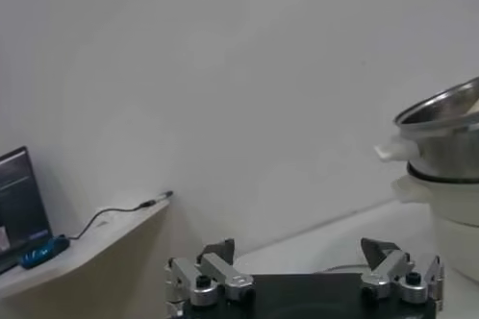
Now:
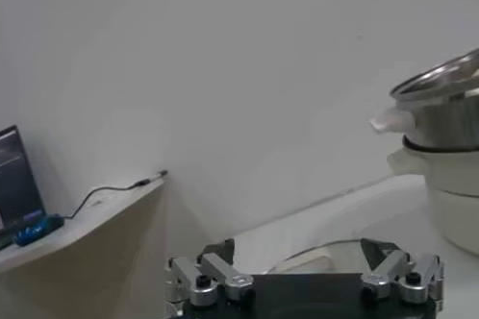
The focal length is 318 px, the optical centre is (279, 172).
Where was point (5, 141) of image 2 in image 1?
[14, 162]
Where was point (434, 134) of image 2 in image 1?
[439, 165]
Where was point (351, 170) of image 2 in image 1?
[355, 192]
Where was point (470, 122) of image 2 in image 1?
[475, 155]
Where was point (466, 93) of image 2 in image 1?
[471, 127]
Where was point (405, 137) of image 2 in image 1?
[409, 164]
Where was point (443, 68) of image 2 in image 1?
[446, 95]
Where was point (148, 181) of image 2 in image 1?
[154, 202]
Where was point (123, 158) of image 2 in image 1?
[129, 178]
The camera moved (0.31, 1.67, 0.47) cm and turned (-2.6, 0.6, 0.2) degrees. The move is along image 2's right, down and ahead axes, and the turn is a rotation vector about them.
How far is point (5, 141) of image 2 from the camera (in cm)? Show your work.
Match in image 1: (14, 162)
Lens distortion: small
With the camera's turn undone = (14, 162) rotated by (2.6, -0.6, -0.2) degrees = (8, 148)
Disparity in y = 148 - 141 = 7 px, too small to triangulate
Estimated depth ≈ 80.0 cm
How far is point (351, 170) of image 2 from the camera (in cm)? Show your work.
Match in image 1: (355, 192)
Lens distortion: small
With the camera's turn undone = (355, 192) rotated by (2.6, -0.6, -0.2) degrees = (351, 177)
Disparity in y = 177 - 170 = 7 px, too small to triangulate
Estimated depth ≈ 76.2 cm
